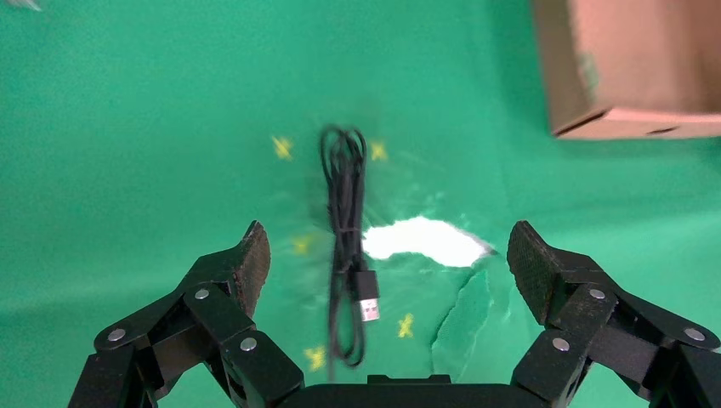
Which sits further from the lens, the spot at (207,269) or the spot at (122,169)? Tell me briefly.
The spot at (122,169) is more distant.

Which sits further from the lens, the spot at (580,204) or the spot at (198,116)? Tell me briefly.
The spot at (580,204) is deeper.

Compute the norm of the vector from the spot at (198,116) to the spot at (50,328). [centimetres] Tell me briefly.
Best guess: 15.1 cm.

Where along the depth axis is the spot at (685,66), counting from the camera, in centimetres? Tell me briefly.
The camera is 33.9 cm from the spot at (685,66).

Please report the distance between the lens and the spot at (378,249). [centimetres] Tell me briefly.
That's 25.7 cm.

